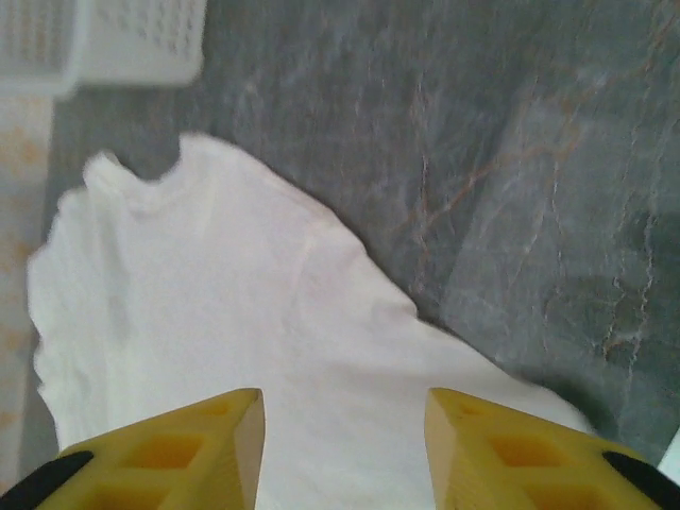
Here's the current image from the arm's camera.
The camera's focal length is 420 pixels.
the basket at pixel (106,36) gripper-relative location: 149 millimeters left; 81 millimeters up; 221 millimeters forward.
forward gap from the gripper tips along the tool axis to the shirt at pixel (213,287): 221 millimeters.
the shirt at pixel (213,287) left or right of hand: Left.
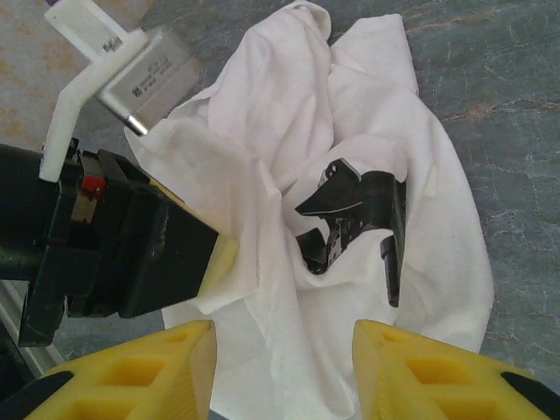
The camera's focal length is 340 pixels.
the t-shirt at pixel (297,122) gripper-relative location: 9 millimeters right; 22 millimeters up; 169 millimeters forward.
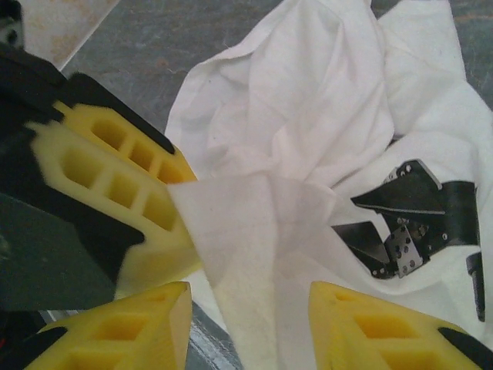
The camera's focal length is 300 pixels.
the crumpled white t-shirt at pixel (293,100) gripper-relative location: 34 millimeters right; 26 millimeters up; 176 millimeters forward.
